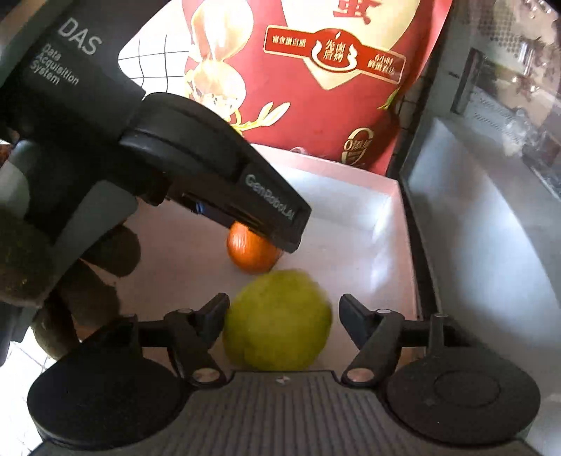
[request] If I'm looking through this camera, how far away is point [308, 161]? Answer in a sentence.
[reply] Its depth is about 0.212 m.
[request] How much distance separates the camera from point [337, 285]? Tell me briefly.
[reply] Roughly 0.207 m.
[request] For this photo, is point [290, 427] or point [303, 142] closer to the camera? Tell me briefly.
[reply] Should be point [290, 427].
